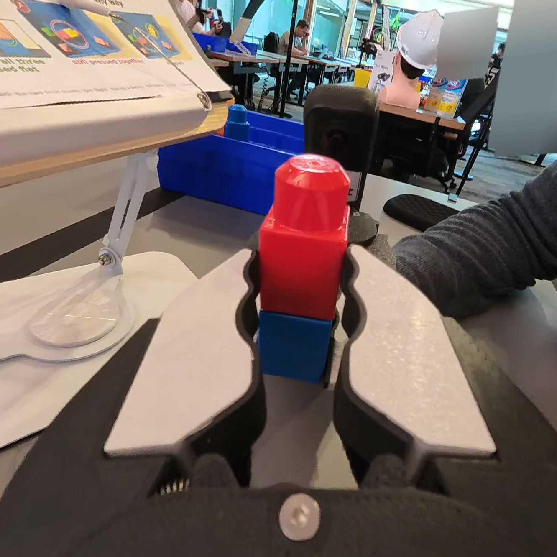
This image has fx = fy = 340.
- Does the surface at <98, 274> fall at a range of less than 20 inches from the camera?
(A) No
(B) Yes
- (B)
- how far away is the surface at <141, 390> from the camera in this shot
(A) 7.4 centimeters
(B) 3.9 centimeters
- (A)
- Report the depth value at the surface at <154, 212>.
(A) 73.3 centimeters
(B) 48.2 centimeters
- (B)
